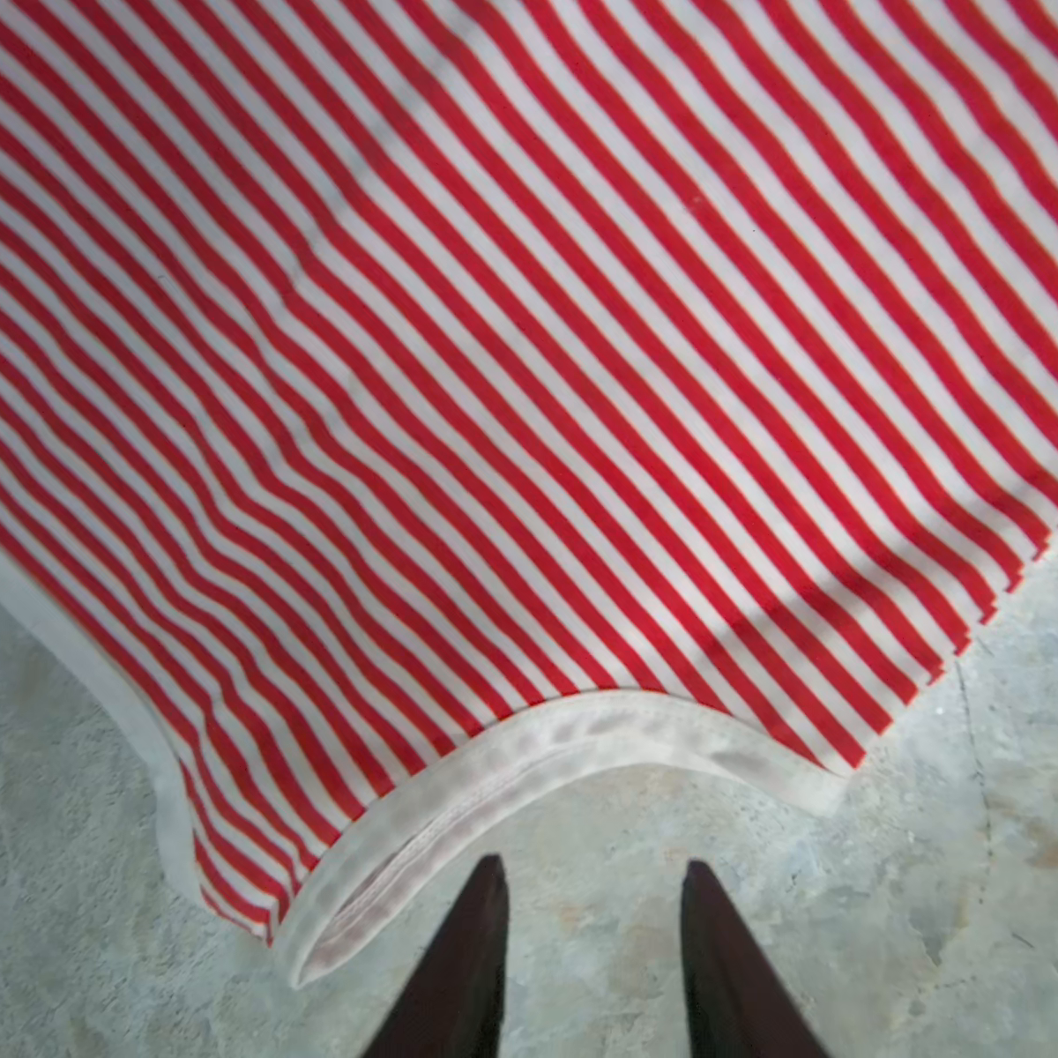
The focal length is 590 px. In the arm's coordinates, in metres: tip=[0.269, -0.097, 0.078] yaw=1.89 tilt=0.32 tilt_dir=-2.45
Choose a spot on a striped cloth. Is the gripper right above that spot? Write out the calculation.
Striped cloth: pixel (470, 361)
Going straight down, the gripper lands at: (616, 687)
Offset right in the image ≈ -0.038 m
Offset up in the image ≈ 0.083 m
Image right, in the arm's axes = (cos(yaw), sin(yaw)) = (cos(1.89), sin(1.89)) = (-0.314, 0.949)
Image up, in the arm's axes = (-sin(yaw), cos(yaw)) = (-0.949, -0.314)
Move = offset right * image right + offset up * image up = -0.038 * (-0.314, 0.949) + 0.083 * (-0.949, -0.314) = (-0.067, -0.062) m
New position = tip + move = (0.269, -0.097) + (-0.067, -0.062) = (0.202, -0.159) m
Distance to move = sqrt((-0.067)^2 + (-0.062)^2) = 0.091 m
Lined up (within 0.02 m)? 0.091 >= 0.02, so no
